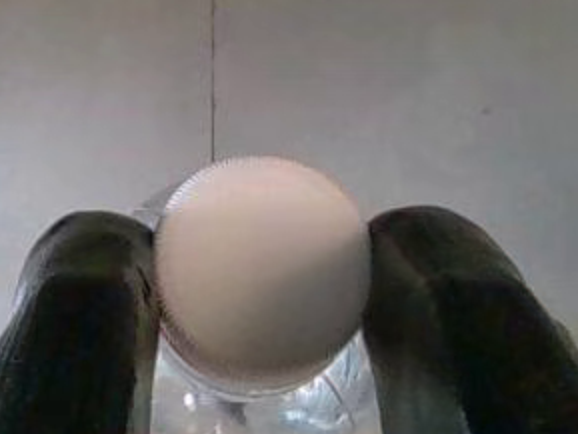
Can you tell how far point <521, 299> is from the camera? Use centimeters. 7.7 centimetres
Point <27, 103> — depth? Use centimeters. 64.1 centimetres
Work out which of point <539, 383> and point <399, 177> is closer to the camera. point <539, 383>
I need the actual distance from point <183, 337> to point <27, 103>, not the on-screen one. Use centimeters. 59.4 centimetres
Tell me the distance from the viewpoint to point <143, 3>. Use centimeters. 62.5 centimetres
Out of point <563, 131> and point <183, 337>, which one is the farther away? point <563, 131>
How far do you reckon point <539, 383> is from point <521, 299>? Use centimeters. 1.2 centimetres
